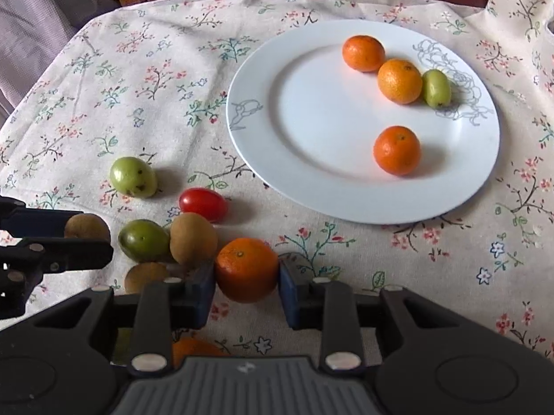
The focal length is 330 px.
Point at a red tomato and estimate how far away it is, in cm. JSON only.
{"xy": [202, 203], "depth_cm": 19.4}
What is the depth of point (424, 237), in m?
0.165
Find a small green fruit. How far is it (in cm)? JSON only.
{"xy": [436, 88], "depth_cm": 19.8}
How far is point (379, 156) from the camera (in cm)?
18.3
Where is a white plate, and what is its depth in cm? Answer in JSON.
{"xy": [308, 139], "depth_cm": 21.8}
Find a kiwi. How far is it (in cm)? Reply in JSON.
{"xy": [194, 238], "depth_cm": 17.5}
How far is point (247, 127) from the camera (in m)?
0.222
